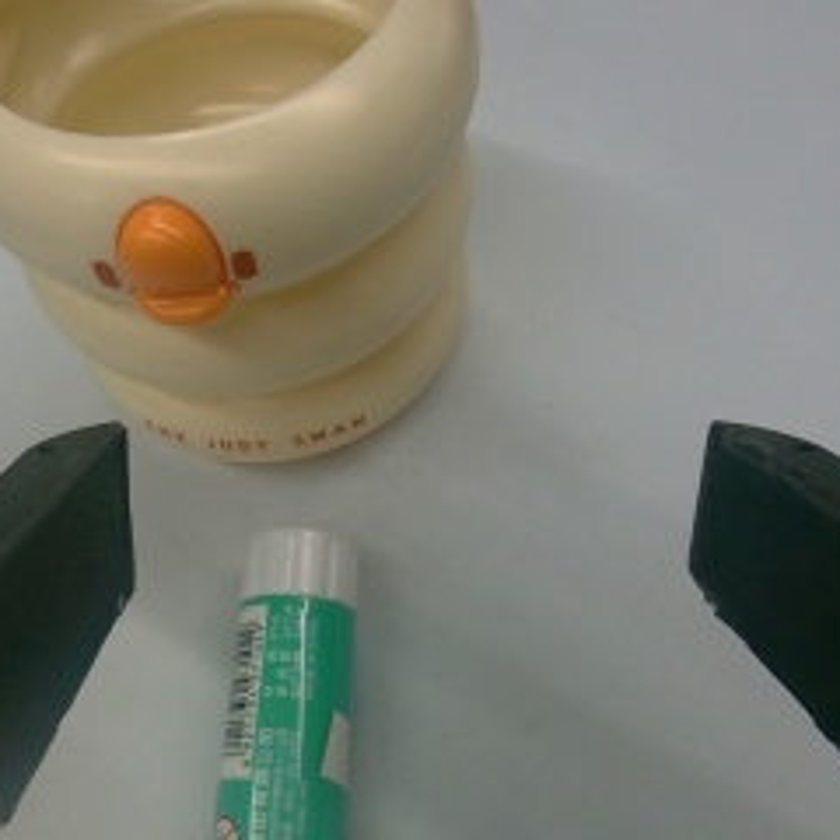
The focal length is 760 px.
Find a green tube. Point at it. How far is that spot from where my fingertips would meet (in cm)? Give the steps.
Where the fingertips would meet: pixel (401, 463), depth ≈ 11.2 cm
Green tube: pixel (288, 722), depth ≈ 14.3 cm
Forward = object depth − fingertip depth = 14.3 − 11.2 = 3.1 cm
Right of the fingertips ≈ -1.9 cm
Down from the fingertips ≈ 5.1 cm
Distance = √(forward² + right² + down²) = √(3.1² + (-1.9)² + 5.1²) = 6.3 cm
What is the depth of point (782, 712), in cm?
15.8
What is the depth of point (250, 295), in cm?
12.9
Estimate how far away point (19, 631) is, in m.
0.069
